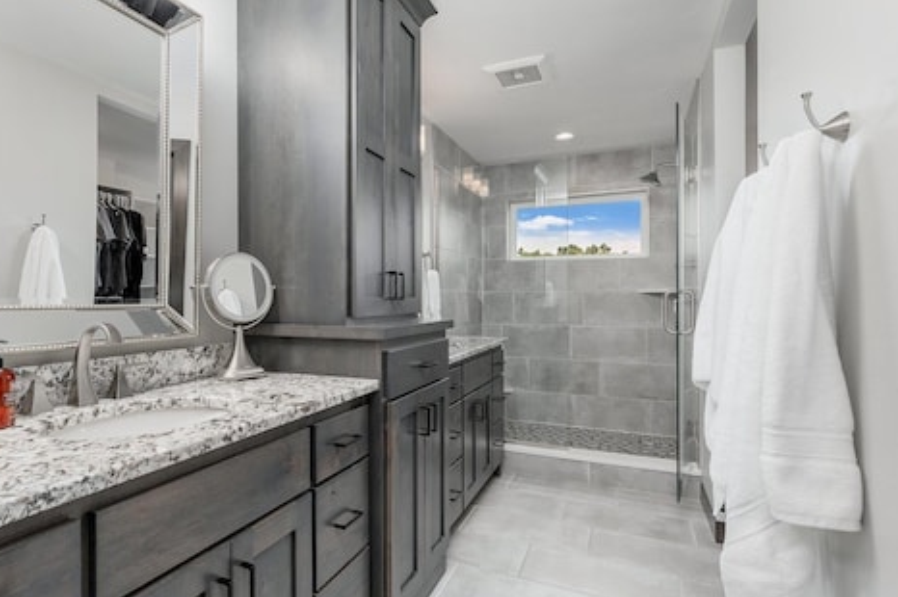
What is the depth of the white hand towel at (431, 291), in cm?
326.8
